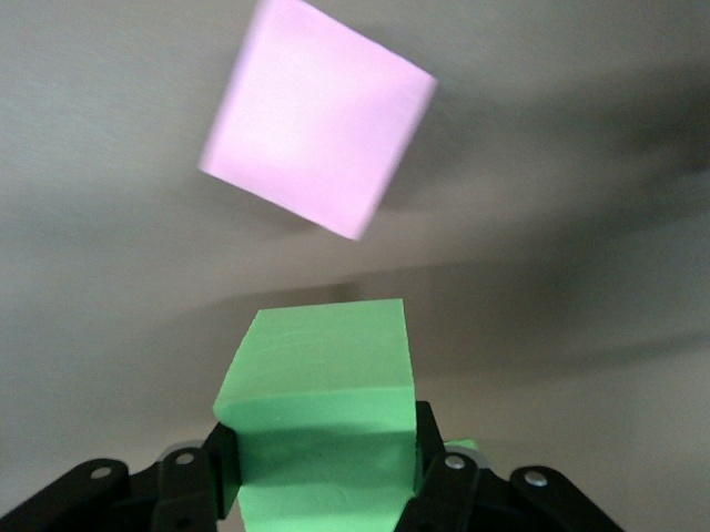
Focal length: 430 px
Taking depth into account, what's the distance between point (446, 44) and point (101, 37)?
0.149 m

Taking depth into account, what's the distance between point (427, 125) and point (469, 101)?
0.022 m

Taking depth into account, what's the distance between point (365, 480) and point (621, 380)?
0.201 m

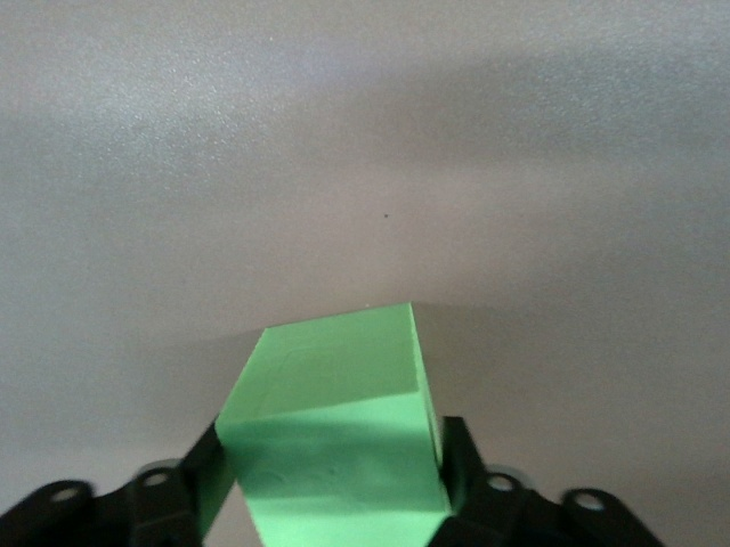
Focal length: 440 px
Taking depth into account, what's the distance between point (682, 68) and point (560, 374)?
0.117 m

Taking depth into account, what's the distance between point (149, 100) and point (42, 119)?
0.040 m

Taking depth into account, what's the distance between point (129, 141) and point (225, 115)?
0.037 m

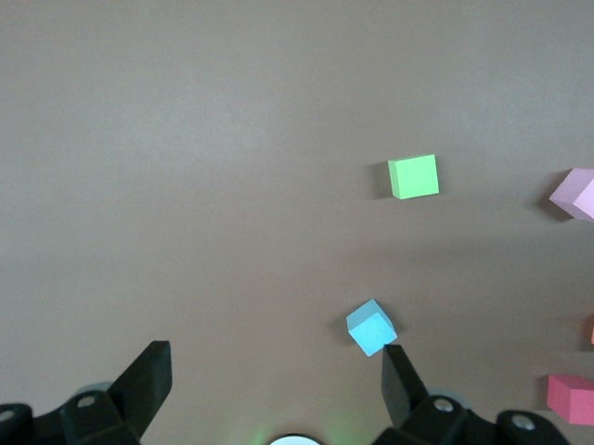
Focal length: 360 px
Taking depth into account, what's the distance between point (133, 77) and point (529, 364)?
0.879 m

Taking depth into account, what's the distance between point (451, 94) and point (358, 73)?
0.156 m

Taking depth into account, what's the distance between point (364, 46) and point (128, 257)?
0.553 m

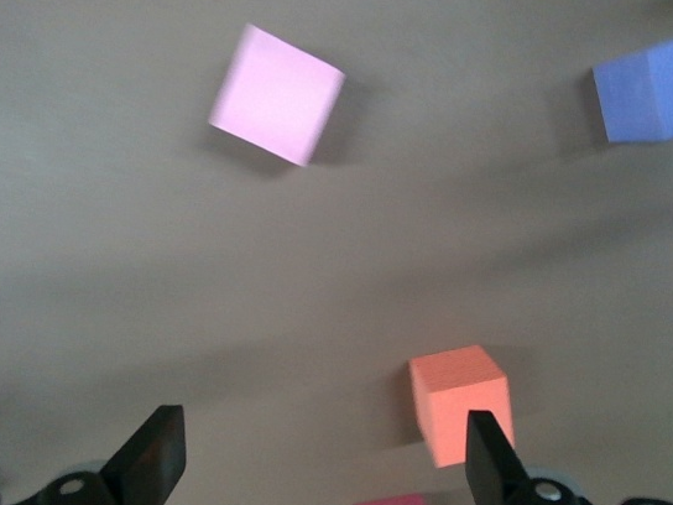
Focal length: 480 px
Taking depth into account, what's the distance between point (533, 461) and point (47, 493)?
0.425 m

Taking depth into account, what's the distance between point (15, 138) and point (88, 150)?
0.048 m

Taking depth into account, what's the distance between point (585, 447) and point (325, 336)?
0.266 m

